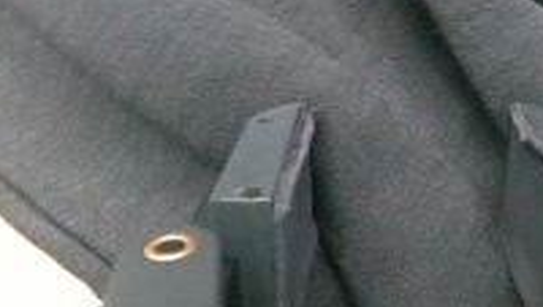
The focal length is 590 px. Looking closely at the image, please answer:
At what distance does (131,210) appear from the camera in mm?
127

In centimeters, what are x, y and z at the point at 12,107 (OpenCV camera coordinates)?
(-5.9, -1.1, 14.9)

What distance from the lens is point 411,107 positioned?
0.127 metres

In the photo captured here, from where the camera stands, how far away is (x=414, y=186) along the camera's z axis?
11.2cm

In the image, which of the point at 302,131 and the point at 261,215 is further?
the point at 302,131

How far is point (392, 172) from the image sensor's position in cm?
11.4

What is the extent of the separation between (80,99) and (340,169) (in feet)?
0.218

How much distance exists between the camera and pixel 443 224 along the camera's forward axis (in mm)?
107

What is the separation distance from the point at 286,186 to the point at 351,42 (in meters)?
0.066

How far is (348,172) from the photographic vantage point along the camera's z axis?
4.57 inches

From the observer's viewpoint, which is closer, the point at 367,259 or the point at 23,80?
the point at 367,259

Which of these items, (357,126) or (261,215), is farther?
(357,126)

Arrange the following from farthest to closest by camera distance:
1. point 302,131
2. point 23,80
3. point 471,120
point 23,80
point 471,120
point 302,131

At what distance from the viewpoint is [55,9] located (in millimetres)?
153

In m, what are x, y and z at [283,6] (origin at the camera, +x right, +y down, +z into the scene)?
(0.004, -0.037, 0.149)

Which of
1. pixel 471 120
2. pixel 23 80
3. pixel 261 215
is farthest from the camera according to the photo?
pixel 23 80

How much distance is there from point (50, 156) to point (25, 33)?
1.54 inches

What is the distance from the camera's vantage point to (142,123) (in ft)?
0.460

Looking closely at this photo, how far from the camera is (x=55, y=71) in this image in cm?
15.2

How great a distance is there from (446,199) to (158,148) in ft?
0.212

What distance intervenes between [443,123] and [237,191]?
0.200 ft

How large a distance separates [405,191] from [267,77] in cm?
4.0

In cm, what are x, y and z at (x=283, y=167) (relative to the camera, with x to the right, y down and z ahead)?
(0.2, 0.2, 8.9)
